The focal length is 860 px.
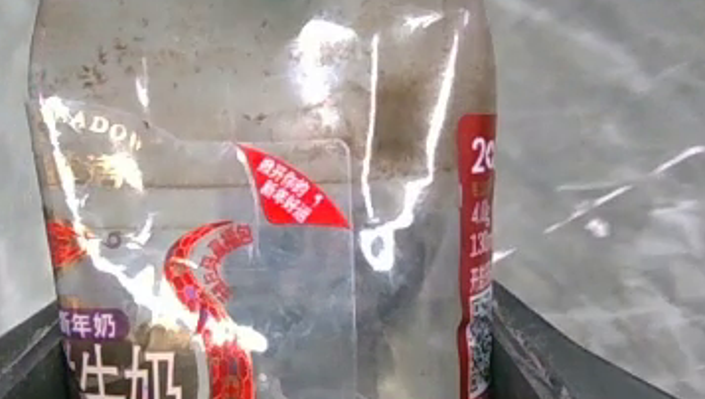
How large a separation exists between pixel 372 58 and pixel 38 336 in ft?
0.181

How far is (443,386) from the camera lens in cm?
10.7

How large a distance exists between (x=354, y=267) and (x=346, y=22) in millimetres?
29

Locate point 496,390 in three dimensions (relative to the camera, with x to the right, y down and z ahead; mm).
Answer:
(18, 24, 108)

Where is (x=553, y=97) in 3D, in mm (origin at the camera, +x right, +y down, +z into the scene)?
(87, -44, 372)

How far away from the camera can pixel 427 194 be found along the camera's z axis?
10.2cm

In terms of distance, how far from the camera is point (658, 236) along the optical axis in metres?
0.357

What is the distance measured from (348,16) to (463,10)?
14mm

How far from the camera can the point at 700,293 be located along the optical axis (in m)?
0.352

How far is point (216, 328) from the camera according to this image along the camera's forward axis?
0.100 m

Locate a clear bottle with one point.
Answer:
(267, 172)

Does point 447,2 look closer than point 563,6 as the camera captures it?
Yes

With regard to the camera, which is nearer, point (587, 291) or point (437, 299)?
point (437, 299)

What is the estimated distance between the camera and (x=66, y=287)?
0.103 m

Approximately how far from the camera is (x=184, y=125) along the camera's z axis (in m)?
0.098

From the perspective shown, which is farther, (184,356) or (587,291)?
(587,291)

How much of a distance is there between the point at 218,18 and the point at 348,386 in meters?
0.046

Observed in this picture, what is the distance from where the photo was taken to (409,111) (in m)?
0.100
